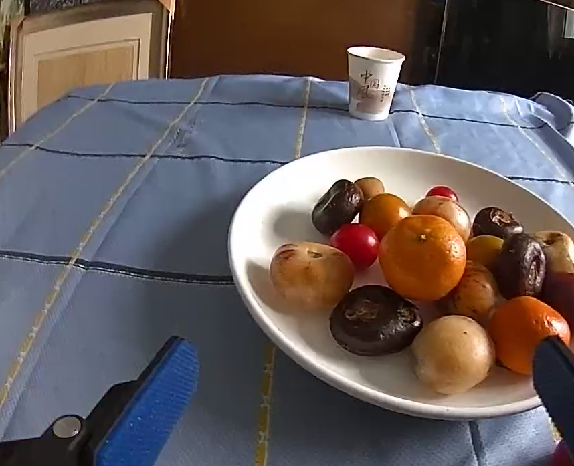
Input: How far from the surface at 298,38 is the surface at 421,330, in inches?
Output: 48 inches
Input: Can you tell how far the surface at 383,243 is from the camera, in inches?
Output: 8 inches
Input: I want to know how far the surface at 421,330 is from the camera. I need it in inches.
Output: 8 inches
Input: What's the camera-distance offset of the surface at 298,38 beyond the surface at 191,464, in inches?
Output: 41 inches
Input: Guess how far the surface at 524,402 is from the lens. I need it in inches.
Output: 6 inches
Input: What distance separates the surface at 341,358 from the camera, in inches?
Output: 8 inches
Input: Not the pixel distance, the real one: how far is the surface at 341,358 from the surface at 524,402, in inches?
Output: 4 inches
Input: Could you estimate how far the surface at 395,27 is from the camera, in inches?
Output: 46 inches
